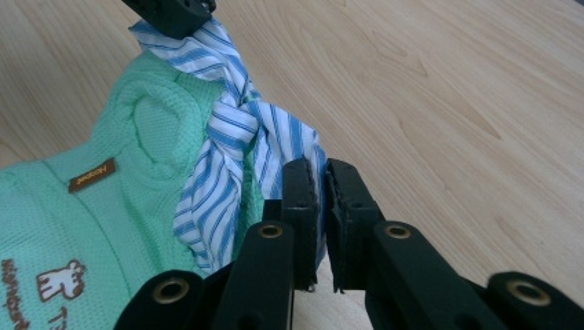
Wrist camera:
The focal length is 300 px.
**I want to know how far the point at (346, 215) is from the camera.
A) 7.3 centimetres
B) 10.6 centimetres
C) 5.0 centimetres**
A)

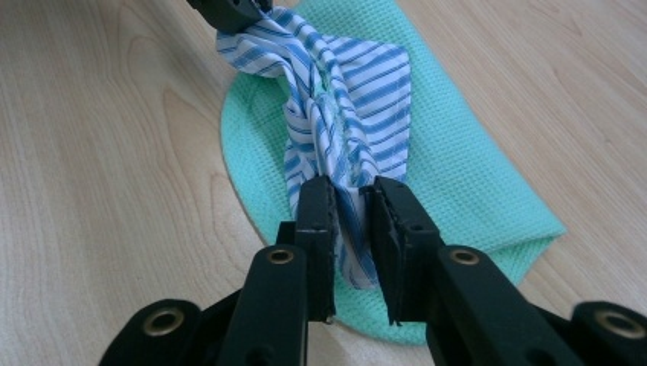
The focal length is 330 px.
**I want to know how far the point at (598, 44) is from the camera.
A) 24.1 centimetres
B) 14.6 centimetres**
A)

